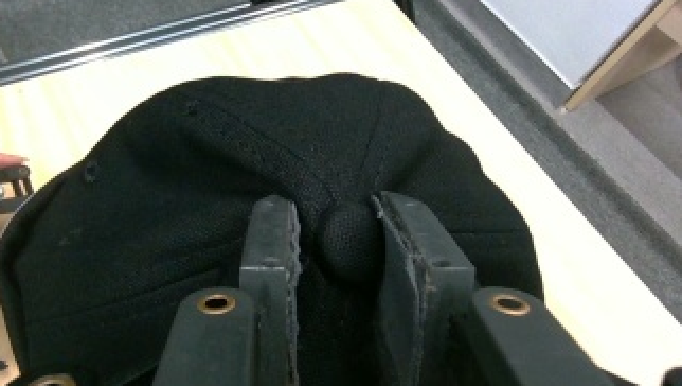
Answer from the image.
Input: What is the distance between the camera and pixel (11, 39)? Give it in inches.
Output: 46.0 inches
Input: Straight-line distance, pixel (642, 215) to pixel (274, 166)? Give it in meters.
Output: 1.513 meters
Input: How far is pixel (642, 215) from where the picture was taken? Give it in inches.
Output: 53.7 inches
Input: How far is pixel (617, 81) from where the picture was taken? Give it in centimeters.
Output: 154.1 centimeters
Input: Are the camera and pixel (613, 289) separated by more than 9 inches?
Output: yes
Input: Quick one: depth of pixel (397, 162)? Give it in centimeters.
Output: 12.8 centimeters
